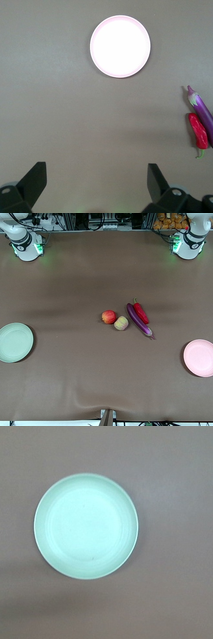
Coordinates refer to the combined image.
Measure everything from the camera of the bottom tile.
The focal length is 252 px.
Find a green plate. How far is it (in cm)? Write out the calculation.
Pixel: (85, 526)
Edge pixels: (86, 473), (86, 579)
Span in the image = 579 − 473 = 106 px
Physical span ≈ 23.0 cm
Depth = focal length × physical span / span in the image = 252 × 23.0 / 106 = 54.7 cm
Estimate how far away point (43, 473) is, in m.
0.549
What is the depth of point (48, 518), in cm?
55.1
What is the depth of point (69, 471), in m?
0.550
